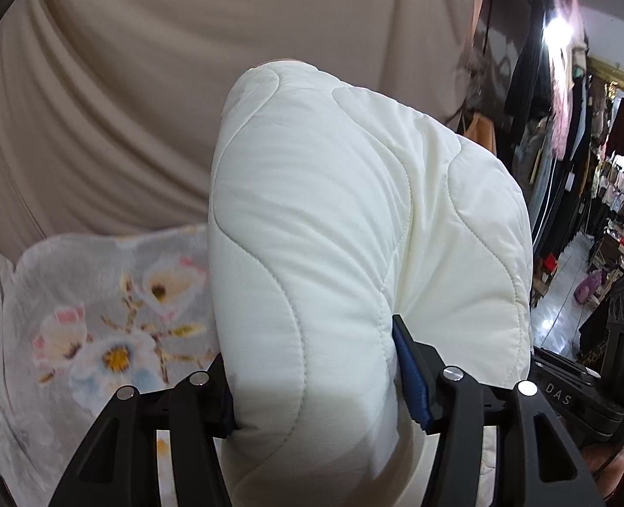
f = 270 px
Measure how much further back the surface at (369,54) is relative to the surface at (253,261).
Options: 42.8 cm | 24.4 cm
42.8 cm
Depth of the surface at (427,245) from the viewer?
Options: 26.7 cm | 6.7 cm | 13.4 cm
13.4 cm
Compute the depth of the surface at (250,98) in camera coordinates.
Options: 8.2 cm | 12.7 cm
12.7 cm
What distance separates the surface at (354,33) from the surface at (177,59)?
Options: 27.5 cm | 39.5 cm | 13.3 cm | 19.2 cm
39.5 cm
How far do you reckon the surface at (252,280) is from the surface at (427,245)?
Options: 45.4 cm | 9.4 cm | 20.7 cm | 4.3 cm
9.4 cm
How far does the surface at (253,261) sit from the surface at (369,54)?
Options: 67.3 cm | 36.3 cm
67.3 cm
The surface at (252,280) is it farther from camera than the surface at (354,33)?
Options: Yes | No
No
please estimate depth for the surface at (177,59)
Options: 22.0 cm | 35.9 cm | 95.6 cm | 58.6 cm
35.9 cm
